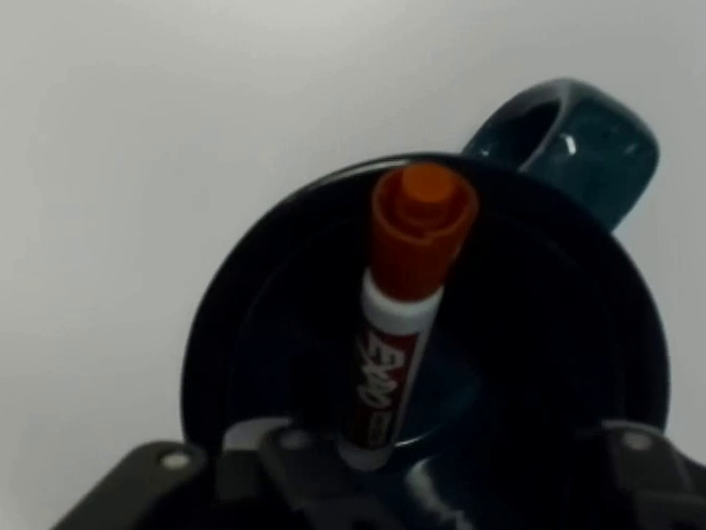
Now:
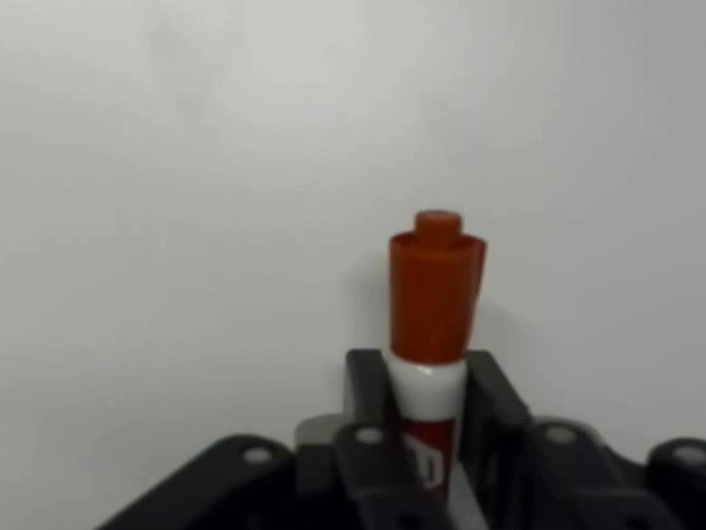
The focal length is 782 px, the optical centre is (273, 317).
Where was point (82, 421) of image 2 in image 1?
out of view
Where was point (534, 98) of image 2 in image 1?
out of view
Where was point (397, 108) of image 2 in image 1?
out of view
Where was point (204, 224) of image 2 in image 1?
out of view
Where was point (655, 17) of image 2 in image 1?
out of view
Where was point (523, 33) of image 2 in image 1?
out of view
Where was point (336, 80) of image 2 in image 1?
out of view
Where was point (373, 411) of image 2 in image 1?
on the gripper
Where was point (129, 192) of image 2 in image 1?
out of view
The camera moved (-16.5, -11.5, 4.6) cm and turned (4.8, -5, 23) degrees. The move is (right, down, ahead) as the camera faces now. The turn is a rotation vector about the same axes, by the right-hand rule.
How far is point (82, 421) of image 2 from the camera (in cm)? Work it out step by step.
Match in image 1: out of view, so can't triangulate
Depth by eye ≈ 18.9 cm
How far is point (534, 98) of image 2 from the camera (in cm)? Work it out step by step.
Match in image 1: out of view, so can't triangulate
Depth by eye ≈ 18.4 cm
